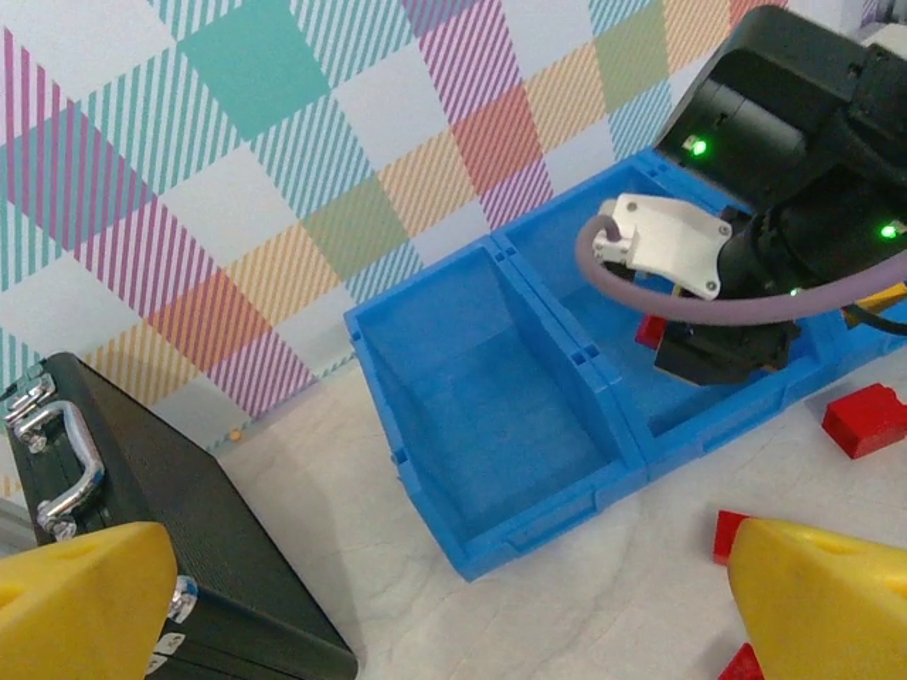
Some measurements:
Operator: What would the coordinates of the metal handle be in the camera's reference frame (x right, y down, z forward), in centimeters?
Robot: [-21.6, 9.5, 30.4]
